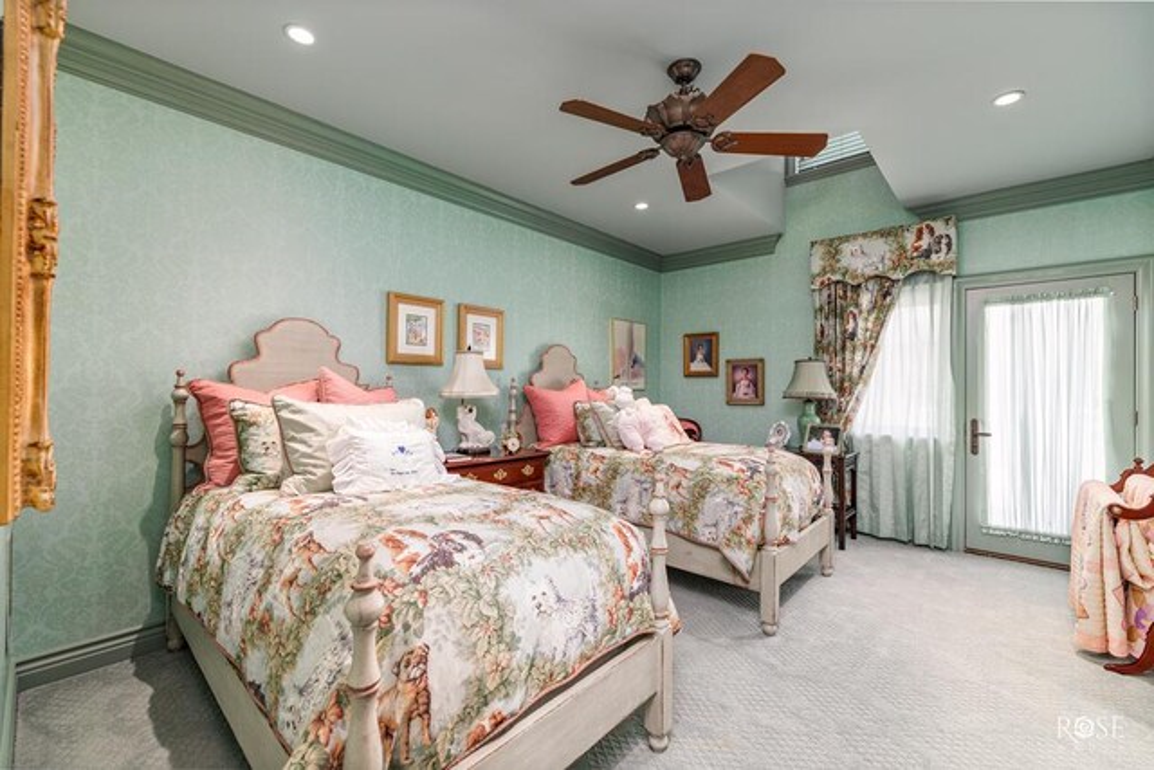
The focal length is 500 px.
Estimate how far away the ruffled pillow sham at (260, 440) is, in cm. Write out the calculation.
Edges: (254, 403), (256, 490)
Actual span ≈ 37.8 cm
Span in the image = √((256 − 254)² + (490 − 403)²) = 87 px
Distance from the camera = focal length × actual span / span in the image = 500 × 37.8 / 87 = 217.2 cm
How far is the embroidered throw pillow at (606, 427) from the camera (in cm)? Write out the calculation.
Edges: (601, 402), (614, 448)
Actual span ≈ 34.5 cm
Span in the image = √((614 − 601)² + (448 − 402)²) = 48 px
Distance from the camera = focal length × actual span / span in the image = 500 × 34.5 / 48 = 359.4 cm
